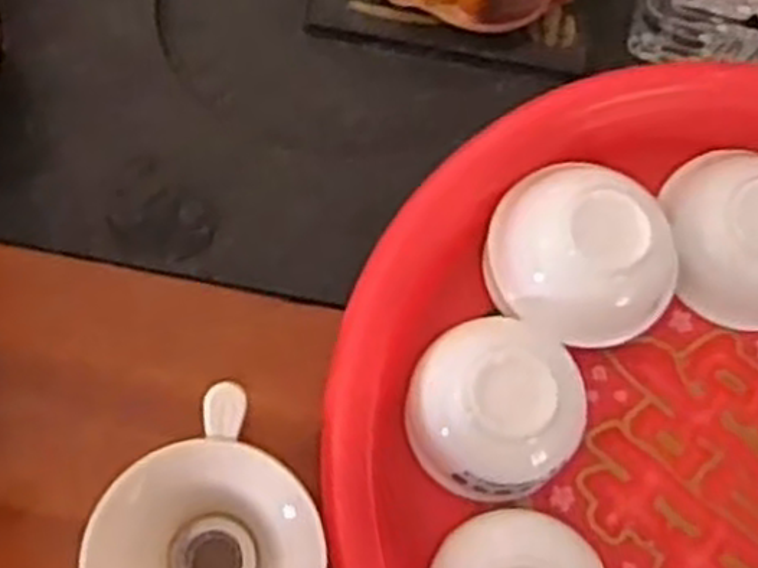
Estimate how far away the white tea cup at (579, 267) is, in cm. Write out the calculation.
Edge pixels: (481, 261), (678, 260)
Actual size ≈ 6.3 cm
Apparent size = sqrt((678 - 481)^2 + (261 - 260)^2) = 197 px
Focal length ≈ 1080 px
Distance from the camera = focal length * actual size / apparent size = 1080 * 6.3 / 197 = 34.5 cm
